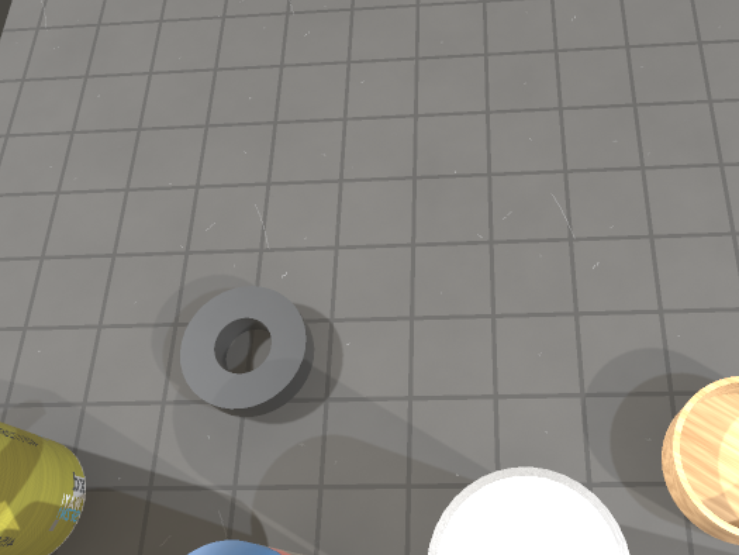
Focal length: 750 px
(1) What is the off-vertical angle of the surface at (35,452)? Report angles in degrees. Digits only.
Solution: 0
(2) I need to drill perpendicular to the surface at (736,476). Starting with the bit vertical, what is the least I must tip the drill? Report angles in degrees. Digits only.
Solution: 0
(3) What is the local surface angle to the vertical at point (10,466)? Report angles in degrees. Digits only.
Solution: 0
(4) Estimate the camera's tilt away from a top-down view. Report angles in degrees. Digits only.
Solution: 26
